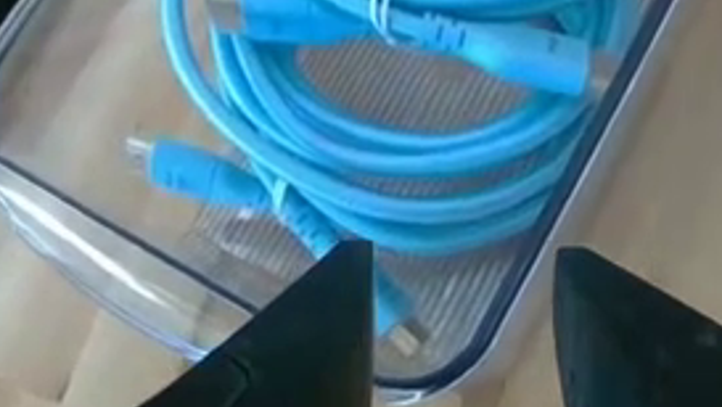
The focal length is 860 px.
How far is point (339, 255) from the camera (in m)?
0.103
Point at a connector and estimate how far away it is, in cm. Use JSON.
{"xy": [257, 9], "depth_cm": 24.6}
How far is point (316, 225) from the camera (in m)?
0.260
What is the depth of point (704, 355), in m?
0.074
